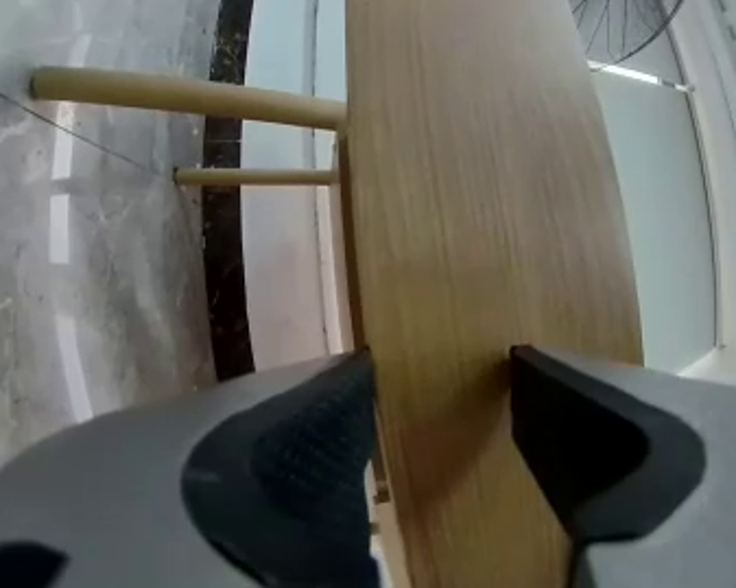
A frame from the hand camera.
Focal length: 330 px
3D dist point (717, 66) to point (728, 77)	112 mm
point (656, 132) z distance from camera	1197 mm
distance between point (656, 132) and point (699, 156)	512 mm
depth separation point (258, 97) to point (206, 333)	522 mm
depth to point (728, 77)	974 mm
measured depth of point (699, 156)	1282 mm
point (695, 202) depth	1309 mm
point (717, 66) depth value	1005 mm
